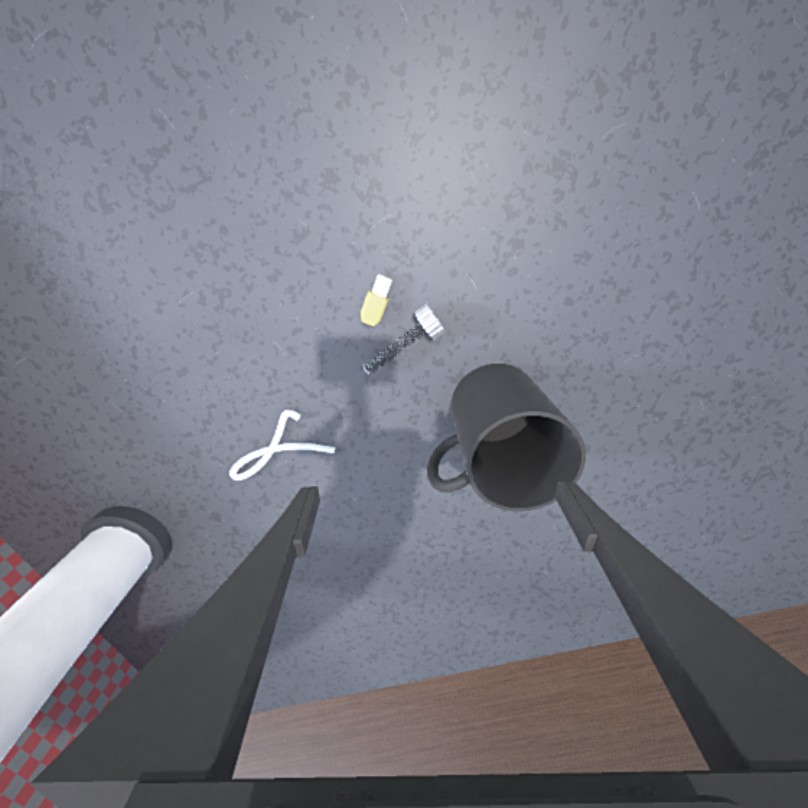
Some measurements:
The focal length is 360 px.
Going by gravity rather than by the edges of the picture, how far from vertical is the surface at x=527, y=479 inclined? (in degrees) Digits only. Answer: 0
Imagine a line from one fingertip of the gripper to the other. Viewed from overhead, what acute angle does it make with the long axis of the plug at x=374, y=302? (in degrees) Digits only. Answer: 67
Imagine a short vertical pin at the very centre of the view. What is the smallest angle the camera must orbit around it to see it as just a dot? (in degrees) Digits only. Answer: 24
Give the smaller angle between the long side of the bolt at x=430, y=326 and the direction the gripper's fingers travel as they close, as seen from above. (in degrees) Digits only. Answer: 37
